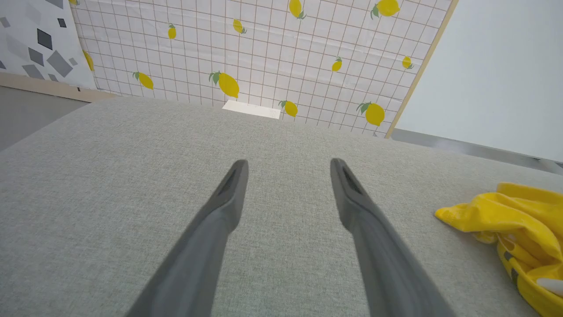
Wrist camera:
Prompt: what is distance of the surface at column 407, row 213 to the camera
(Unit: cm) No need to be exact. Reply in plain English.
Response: Roughly 22 centimetres.

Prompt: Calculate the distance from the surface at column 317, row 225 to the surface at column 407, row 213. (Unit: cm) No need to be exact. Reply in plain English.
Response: About 10 centimetres, straight-line.

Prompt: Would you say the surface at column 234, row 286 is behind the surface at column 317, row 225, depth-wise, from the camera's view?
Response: No.

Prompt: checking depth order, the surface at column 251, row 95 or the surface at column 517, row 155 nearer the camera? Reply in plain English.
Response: It's the surface at column 251, row 95.

